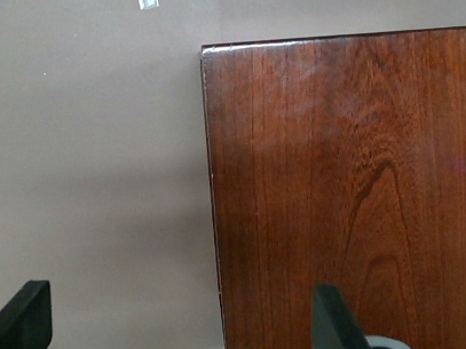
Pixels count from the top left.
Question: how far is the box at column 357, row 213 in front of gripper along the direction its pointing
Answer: 0.233 m.

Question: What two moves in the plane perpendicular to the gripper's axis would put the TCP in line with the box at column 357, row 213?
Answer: Shift 0.143 m to the right and 0.037 m down.

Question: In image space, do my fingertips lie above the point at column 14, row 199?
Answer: No.

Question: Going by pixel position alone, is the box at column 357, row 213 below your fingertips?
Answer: No.

